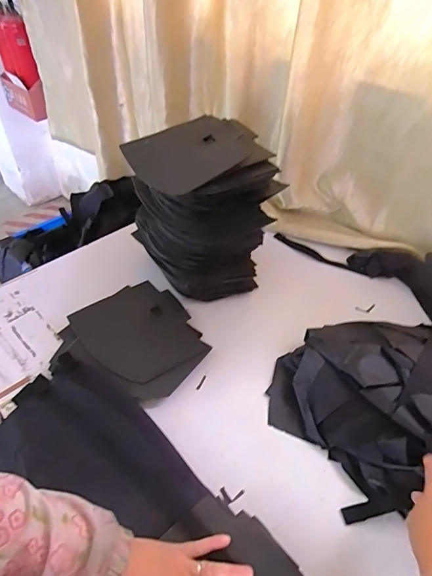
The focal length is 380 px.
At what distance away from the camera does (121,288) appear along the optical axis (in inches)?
31.64

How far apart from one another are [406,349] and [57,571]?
0.55 metres

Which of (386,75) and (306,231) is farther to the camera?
(306,231)

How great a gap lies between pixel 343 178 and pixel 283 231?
0.20 meters

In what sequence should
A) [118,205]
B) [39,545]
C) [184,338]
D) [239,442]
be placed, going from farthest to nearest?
1. [118,205]
2. [184,338]
3. [239,442]
4. [39,545]

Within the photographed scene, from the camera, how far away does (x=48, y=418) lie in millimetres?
595

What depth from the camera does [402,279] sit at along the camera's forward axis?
847 mm

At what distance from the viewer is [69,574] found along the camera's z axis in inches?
14.71

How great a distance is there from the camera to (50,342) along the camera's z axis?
0.71 m

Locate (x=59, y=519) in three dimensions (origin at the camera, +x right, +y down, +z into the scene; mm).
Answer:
(-161, 239, 390)

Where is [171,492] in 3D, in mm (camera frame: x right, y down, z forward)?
(-60, 277, 511)

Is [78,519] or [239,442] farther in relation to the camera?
[239,442]

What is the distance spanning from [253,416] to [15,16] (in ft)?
6.10

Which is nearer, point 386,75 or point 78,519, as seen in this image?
point 78,519

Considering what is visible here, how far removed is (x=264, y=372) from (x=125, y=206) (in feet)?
2.75

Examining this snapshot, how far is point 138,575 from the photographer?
402mm

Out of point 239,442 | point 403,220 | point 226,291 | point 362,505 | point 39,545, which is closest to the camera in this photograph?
point 39,545

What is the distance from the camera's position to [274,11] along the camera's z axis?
0.87 metres

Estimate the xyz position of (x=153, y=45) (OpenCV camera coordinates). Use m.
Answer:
(-0.183, -0.710, 1.106)

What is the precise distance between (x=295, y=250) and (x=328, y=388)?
0.43 m

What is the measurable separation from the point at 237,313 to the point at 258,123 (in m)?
0.55

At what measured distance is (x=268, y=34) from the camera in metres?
0.90

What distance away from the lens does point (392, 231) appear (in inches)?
36.53
